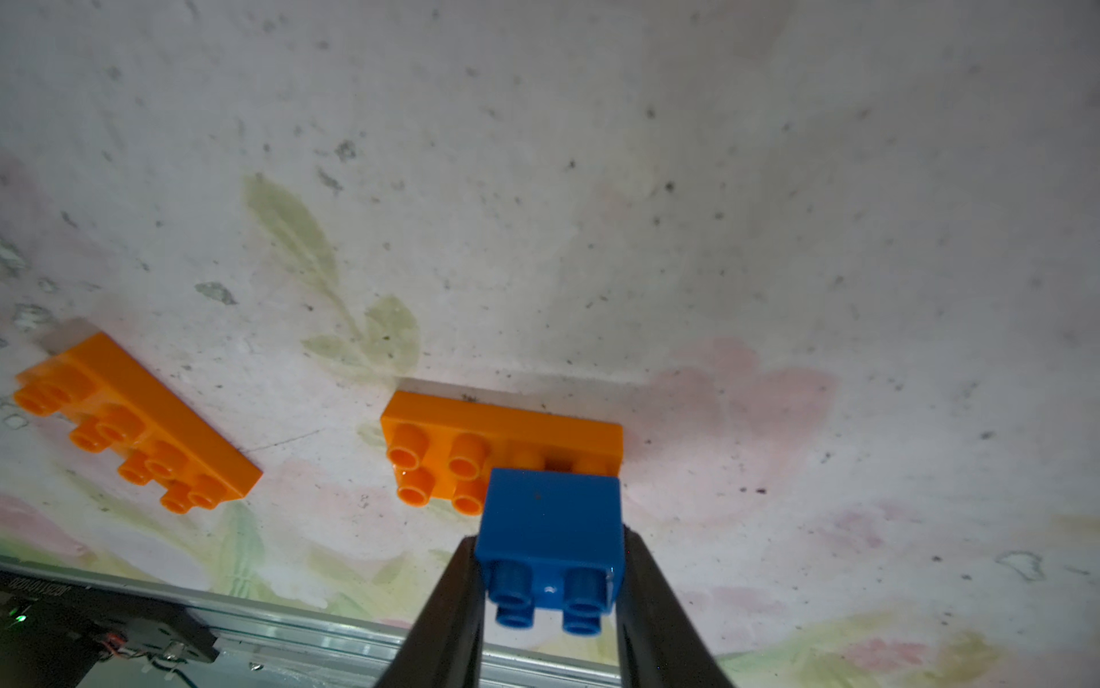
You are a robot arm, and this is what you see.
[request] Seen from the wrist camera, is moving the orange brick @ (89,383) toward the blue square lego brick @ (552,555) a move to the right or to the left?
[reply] right
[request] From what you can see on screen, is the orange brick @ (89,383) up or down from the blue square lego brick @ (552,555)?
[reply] up
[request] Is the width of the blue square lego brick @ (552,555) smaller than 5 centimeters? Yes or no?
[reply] yes
